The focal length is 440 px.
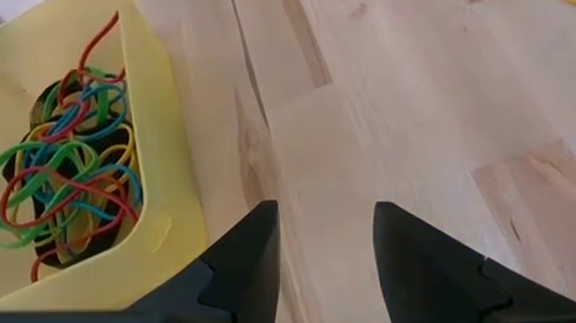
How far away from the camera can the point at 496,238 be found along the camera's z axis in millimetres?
191

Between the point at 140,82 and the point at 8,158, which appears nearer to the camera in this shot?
the point at 140,82

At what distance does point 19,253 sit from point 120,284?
0.325ft

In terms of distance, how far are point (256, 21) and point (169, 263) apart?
0.17 m

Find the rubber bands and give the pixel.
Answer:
[64,173]

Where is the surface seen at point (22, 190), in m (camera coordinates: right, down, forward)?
(-0.148, 0.016, 0.244)

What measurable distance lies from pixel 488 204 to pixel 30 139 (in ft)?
0.84

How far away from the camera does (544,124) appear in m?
0.20

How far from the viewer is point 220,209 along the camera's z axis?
0.24 meters

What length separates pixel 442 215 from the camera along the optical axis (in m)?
0.20

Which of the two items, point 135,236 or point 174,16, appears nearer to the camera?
point 135,236

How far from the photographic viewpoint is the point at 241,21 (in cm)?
29.9

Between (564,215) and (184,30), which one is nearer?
(564,215)

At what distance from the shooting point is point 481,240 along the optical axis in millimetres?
192

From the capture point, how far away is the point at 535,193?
0.633ft

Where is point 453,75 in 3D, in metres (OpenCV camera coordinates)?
(0.087, -0.046, 0.230)

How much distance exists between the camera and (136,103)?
20.8 cm
